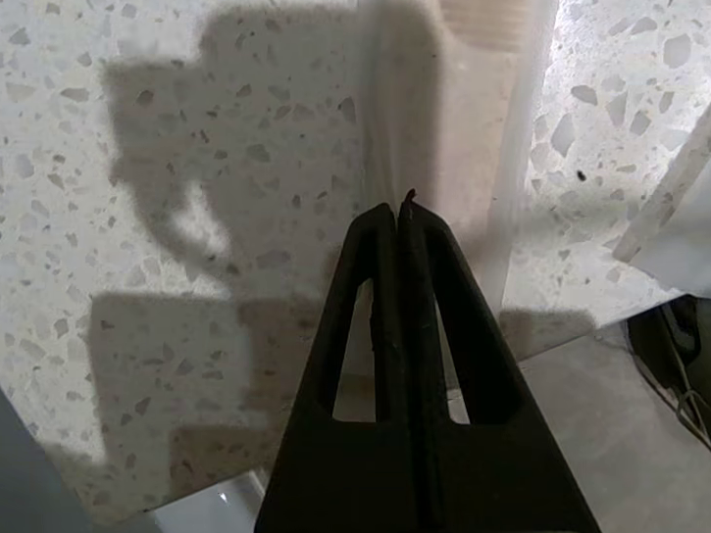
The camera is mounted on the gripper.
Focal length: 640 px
What's the range from the camera to the wrapped comb packet at (470, 44)? (in inches)
=> about 4.9 in
please estimate depth for the point at (643, 474)
(in inches)
=> about 40.4 in
Looking at this photo, what's the depth of the point at (594, 302)? (in inches)
=> about 5.5 in
I'm checking: the point at (423, 43) further than 10 in from the camera? Write 1 for yes and 0 for no.
=> 0
